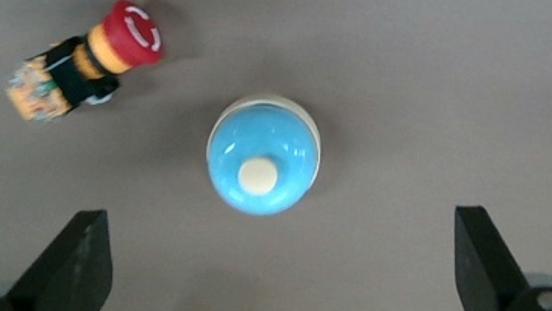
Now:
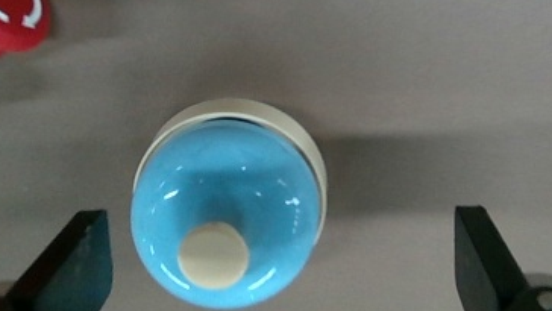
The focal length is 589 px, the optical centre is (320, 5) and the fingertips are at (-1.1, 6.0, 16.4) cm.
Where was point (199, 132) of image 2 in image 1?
[247, 112]
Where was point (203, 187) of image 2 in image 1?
[250, 141]
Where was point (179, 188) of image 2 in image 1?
[236, 142]
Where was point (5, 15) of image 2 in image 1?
[145, 43]
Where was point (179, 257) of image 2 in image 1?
[239, 175]
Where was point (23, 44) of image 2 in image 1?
[153, 59]
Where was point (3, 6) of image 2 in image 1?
[145, 38]
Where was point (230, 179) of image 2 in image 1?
[265, 137]
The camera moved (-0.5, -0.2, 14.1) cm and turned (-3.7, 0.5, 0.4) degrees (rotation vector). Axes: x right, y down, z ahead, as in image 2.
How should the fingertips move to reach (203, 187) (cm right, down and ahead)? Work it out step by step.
Match in image 1: (250, 141)
Lens distortion: small
Corrected for the turn = (250, 141) rotated by (3.7, -0.5, -0.4) degrees = (247, 102)
Disparity in y = 102 − 187 = -85 px
Pixels from centre = 102 − 5 = 97 px
Depth = (focal length × move down − pixels from centre × move ahead) / disparity = (589 × (-0.2) − 97 × 14.1) / (-85) = (-117.8 − 1367.7) / (-85) = -1485.5 / (-85) = 17.5 cm
Right of the camera = (x − centre x) × depth / focal length = (203 − 320) × 17.5 / 589 = -3.5 cm
Down from the camera = (y − centre y) × depth / focal length = (187 − 5) × 17.5 / 589 = 5.4 cm
From the fingertips = (right, down, depth) − fingertips = (-3.5, 5.4, 17.5) − (-1.1, 6.0, 16.4) = (-2.4, -0.6, 1.1) cm
Is that point where the fingertips would close? maybe
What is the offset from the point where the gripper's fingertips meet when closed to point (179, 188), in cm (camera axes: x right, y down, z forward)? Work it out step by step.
Match in image 1: (236, 142)
Lens distortion: small
Corrected for the turn = (236, 142) rotated by (3.7, -0.5, -0.4) degrees = (233, 103)
Disparity in y = 103 − 188 = -85 px
Pixels from centre = 103 − 5 = 98 px
Depth = (focal length × move down − pixels from centre × move ahead) / disparity = (589 × (-0.2) − 98 × 14.1) / (-85) = (-117.8 − 1381.8) / (-85) = -1499.6 / (-85) = 17.6 cm
Right of the camera = (x − centre x) × depth / focal length = (179 − 320) × 17.6 / 589 = -4.2 cm
Down from the camera = (y − centre y) × depth / focal length = (188 − 5) × 17.6 / 589 = 5.5 cm
From the fingertips = (right, down, depth) − fingertips = (-4.2, 5.5, 17.6) − (-1.1, 6.0, 16.4) = (-3.1, -0.5, 1.2) cm
Is that point where the fingertips would close? maybe
